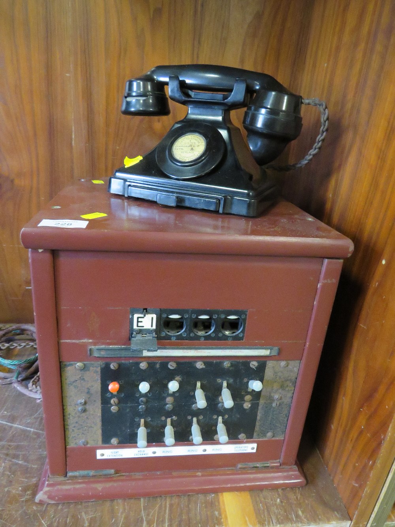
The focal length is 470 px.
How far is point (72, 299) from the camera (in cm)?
46.3
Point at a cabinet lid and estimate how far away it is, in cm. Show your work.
Location: (176, 229)
Endpoints: (34, 218), (350, 240)
Apparent span = sqrt((350 - 34)**2 + (240 - 218)**2) = 317 px
Physical span ~ 31.3 cm
Depth = focal length * physical span / apparent span = 470 * 31.3 / 317 = 46.4 cm
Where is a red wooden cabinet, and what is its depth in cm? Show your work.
Location: (187, 341)
Endpoints: (50, 501), (287, 204)
Apparent span = sqrt((287 - 50)**2 + (501 - 204)**2) = 380 px
Physical span ~ 40.4 cm
Depth = focal length * physical span / apparent span = 470 * 40.4 / 380 = 50.0 cm
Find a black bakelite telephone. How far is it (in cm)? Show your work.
Location: (209, 138)
Endpoints: (110, 178), (300, 110)
Apparent span = sqrt((300 - 110)**2 + (178 - 110)**2) = 202 px
Physical span ~ 23.5 cm
Depth = focal length * physical span / apparent span = 470 * 23.5 / 202 = 54.7 cm
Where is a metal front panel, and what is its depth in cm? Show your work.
Location: (175, 403)
Endpoints: (64, 403), (291, 395)
Apparent span = sqrt((291 - 64)**2 + (403 - 395)**2) = 227 px
Physical span ~ 25.4 cm
Depth = focal length * physical span / apparent span = 470 * 25.4 / 227 = 52.6 cm
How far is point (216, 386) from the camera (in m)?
0.525
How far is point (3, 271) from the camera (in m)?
0.774
